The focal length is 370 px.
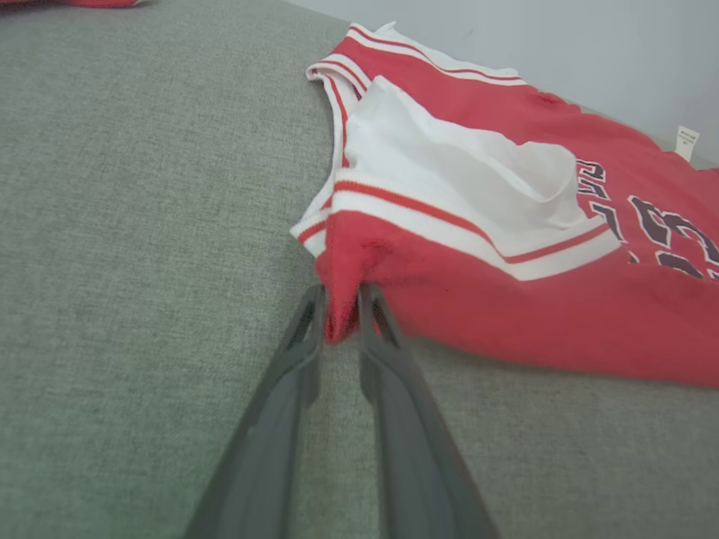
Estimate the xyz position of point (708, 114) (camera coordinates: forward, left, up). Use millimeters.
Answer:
(653, -617, 276)

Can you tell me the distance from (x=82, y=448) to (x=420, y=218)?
0.374 ft

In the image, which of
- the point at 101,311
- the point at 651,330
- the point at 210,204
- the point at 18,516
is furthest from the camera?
the point at 651,330

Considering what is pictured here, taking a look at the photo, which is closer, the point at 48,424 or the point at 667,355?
the point at 48,424

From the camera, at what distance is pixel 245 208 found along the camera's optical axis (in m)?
0.147

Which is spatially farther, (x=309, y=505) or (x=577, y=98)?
(x=577, y=98)

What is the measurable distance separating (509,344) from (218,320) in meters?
0.106

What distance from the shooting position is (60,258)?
112 mm

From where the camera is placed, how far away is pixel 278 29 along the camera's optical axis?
0.864 ft

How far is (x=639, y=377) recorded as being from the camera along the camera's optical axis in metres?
0.169

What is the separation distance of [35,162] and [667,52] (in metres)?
0.808

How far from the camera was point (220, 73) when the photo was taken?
195 millimetres

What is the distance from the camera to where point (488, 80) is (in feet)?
0.957

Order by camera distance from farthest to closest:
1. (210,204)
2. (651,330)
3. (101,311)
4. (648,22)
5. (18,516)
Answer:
(648,22)
(651,330)
(210,204)
(101,311)
(18,516)

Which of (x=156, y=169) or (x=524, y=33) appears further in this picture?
(x=524, y=33)

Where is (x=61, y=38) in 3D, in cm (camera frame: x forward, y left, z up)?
(17.5, 15.3, 12.0)

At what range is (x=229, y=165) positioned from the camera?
157mm

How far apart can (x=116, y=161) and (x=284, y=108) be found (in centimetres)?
8.9

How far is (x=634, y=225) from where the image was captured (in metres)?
0.226

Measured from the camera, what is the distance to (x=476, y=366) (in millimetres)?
141

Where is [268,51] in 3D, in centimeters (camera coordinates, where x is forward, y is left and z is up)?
(23.1, 5.8, 13.9)

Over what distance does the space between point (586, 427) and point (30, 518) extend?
184mm

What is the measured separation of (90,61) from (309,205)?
13.5 centimetres
